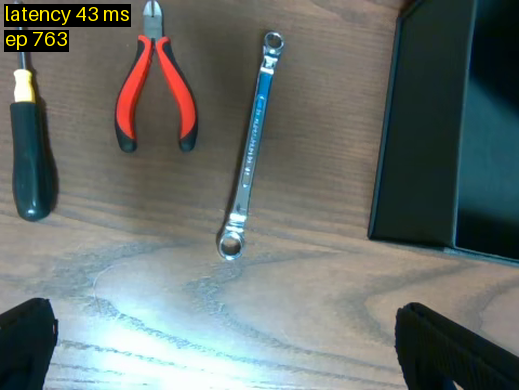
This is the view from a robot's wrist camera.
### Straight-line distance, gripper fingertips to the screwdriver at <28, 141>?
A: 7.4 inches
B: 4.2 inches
A

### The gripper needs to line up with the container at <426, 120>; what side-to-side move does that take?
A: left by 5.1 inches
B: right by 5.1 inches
B

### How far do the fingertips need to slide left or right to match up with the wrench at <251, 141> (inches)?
Right by 0.7 inches

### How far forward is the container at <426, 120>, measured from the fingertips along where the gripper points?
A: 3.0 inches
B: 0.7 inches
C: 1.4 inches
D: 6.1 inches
D

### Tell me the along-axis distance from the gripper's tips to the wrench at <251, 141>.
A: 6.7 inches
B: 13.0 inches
A

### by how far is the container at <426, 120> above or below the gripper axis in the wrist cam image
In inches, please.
Up by 0.6 inches

